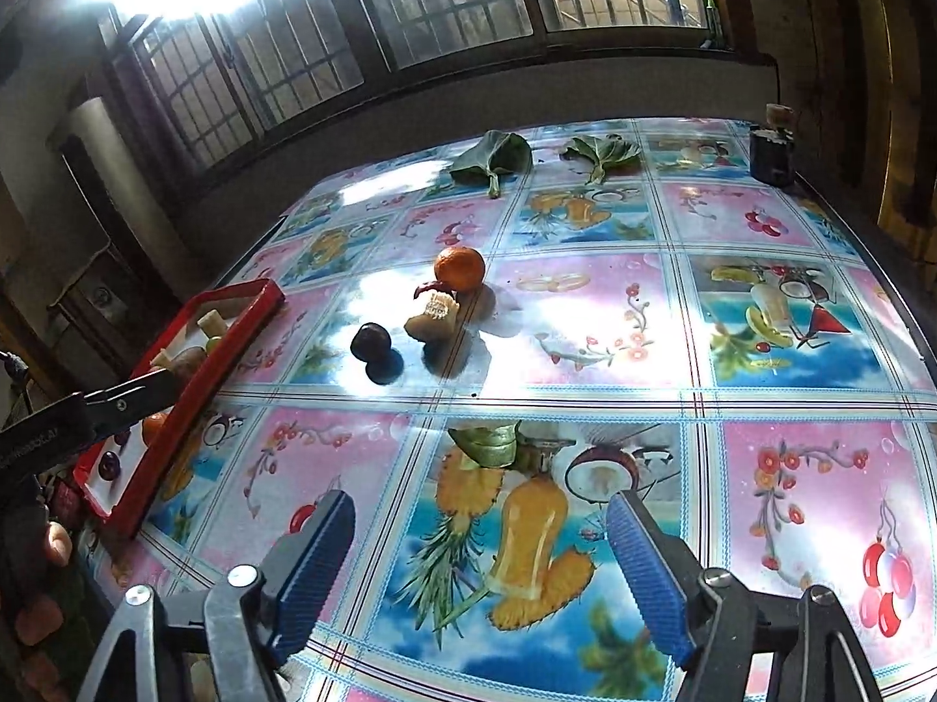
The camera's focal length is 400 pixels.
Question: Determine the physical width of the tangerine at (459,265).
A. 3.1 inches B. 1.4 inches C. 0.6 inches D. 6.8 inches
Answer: B. 1.4 inches

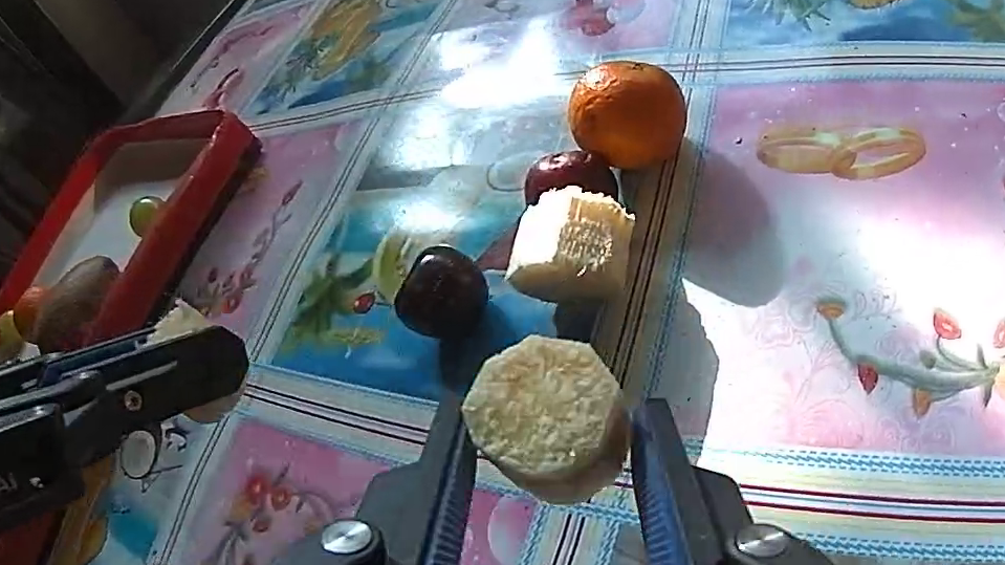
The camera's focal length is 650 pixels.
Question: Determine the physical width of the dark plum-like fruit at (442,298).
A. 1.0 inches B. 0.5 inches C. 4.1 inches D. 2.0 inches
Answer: A. 1.0 inches

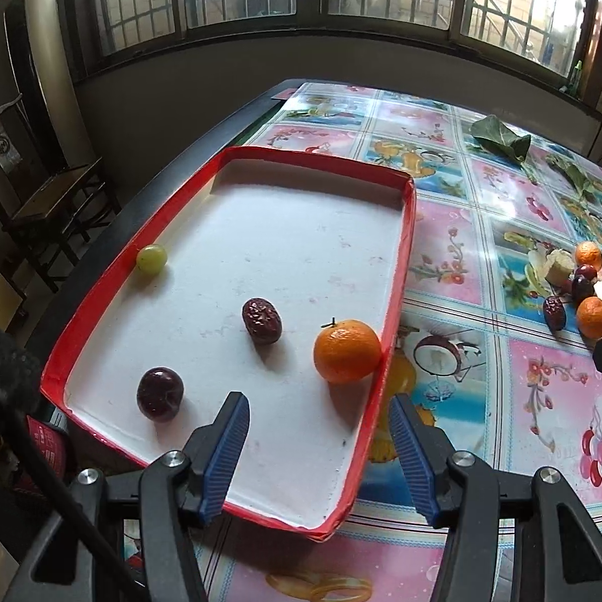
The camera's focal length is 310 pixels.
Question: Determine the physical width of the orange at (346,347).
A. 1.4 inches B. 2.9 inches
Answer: A. 1.4 inches

